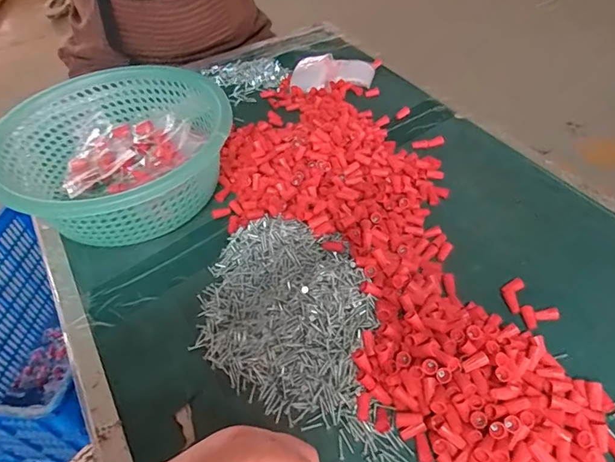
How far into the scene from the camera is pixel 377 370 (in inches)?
15.67

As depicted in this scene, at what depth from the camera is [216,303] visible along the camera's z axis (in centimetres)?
48.1

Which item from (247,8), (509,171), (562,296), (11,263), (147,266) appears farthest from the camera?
(11,263)

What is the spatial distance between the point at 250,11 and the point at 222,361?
34.31 inches

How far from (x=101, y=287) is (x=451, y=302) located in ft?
1.24

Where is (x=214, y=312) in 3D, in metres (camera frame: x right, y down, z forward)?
(-0.095, 0.084, 0.473)

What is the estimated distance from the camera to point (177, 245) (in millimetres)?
550

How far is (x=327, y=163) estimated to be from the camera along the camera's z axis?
591 millimetres

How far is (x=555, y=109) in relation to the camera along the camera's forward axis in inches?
83.76

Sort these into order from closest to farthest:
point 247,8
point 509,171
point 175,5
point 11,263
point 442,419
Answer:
1. point 442,419
2. point 509,171
3. point 175,5
4. point 247,8
5. point 11,263

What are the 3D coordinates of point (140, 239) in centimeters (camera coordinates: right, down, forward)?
(-19.4, 1.0, 54.3)

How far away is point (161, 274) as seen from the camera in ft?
1.71

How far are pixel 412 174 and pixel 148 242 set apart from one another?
1.101ft

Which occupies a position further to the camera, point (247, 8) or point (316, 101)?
point (247, 8)

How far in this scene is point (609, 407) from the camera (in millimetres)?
367

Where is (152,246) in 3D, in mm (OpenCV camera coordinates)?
(-183, 18, 552)

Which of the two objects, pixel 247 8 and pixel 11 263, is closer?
pixel 247 8

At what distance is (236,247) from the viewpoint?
0.52 metres

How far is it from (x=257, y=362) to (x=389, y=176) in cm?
28.0

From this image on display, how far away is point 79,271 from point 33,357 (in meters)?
1.08

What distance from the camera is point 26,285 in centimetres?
142.1

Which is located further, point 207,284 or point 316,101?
point 316,101

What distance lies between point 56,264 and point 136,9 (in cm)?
55.9
